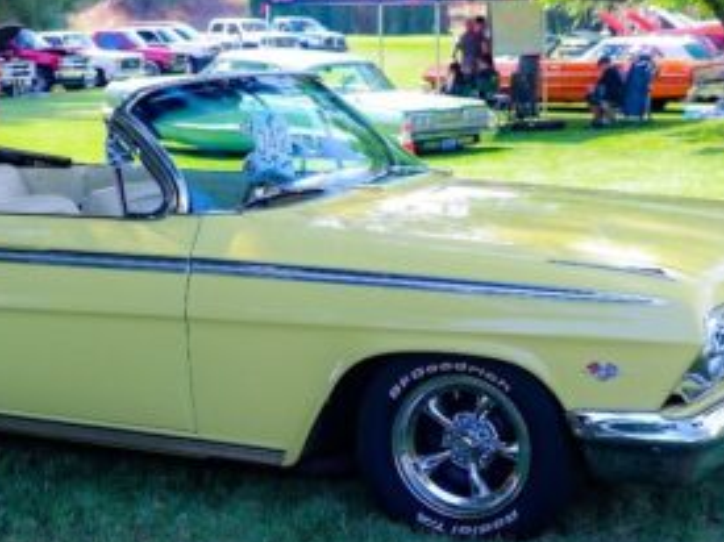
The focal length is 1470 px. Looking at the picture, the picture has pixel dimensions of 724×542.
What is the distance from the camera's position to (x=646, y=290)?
4412 mm

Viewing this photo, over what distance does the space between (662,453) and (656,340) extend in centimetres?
33

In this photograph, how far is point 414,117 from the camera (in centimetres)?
1757

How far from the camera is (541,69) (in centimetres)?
2338

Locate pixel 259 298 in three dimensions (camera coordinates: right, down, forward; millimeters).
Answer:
(-330, 89, 4719)

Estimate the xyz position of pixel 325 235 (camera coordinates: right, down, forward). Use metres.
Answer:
(-0.12, -0.12, 4.77)

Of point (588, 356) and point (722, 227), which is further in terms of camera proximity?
point (722, 227)

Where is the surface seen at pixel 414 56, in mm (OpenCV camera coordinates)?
(1709, -7069, 48804)

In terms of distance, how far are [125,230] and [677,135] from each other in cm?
1662

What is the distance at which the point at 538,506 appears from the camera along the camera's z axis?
463cm

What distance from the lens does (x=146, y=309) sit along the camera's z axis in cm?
483

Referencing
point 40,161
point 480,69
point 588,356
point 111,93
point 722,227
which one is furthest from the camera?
point 480,69

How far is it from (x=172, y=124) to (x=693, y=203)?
2.02 m

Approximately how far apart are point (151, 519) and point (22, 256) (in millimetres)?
1012

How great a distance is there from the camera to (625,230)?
504 centimetres

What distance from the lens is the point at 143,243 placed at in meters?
4.88

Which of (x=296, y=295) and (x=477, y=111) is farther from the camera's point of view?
(x=477, y=111)

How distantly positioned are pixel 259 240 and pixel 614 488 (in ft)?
5.00

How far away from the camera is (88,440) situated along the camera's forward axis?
507 centimetres

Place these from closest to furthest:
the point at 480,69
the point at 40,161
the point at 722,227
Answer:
the point at 722,227, the point at 40,161, the point at 480,69

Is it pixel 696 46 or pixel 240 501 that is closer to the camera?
pixel 240 501

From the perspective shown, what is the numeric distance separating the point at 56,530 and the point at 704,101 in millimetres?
22600

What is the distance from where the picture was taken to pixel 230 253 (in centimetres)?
478
